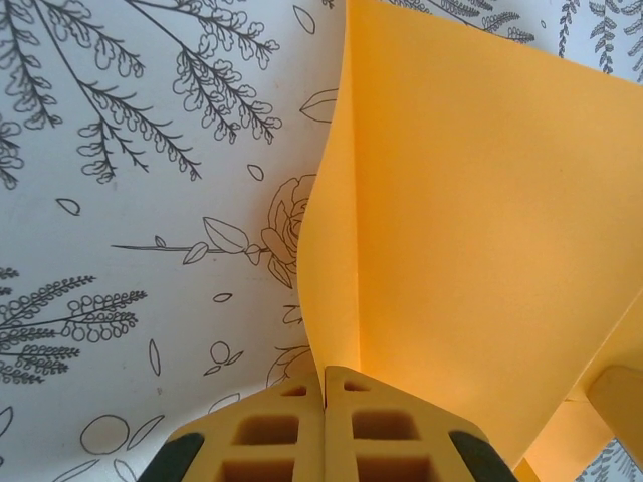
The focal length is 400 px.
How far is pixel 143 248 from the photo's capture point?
0.08 metres

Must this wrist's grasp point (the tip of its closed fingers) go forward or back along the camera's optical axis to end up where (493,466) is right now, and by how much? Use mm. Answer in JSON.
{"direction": "back", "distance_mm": 40}

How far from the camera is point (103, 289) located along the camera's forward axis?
0.259ft

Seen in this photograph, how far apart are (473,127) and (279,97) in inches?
1.95

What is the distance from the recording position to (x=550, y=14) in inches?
5.27

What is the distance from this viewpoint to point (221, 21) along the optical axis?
8.2cm

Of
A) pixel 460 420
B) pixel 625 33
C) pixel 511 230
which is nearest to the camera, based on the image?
pixel 460 420

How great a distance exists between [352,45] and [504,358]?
0.329ft

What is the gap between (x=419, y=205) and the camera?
0.336ft

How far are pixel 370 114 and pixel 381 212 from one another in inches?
0.97

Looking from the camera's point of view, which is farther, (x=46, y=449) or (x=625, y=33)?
(x=625, y=33)

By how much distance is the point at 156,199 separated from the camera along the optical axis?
8.1 centimetres

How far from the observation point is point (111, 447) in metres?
0.09

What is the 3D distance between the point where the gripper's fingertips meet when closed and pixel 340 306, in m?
0.02

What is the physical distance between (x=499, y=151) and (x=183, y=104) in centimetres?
7.9

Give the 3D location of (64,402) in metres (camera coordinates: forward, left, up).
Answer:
(0.079, 0.051, -0.032)

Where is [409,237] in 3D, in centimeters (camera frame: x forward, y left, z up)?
(10.4, -2.4, 0.1)

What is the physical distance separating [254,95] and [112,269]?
48 millimetres

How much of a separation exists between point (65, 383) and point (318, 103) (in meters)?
0.08

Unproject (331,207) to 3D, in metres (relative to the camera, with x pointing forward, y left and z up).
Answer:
(0.098, -0.003, 0.008)

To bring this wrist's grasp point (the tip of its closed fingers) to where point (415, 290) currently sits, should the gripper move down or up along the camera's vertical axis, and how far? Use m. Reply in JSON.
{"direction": "up", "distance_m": 0.021}

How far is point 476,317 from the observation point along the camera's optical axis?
0.11 m

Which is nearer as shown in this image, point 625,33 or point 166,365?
point 166,365

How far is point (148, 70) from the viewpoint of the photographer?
0.251 feet

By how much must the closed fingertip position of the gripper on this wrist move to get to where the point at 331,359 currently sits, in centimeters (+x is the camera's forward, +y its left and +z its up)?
(1.2, -0.2, 0.3)

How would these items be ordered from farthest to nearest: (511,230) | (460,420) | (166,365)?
(511,230), (166,365), (460,420)

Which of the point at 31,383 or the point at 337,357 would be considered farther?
the point at 337,357
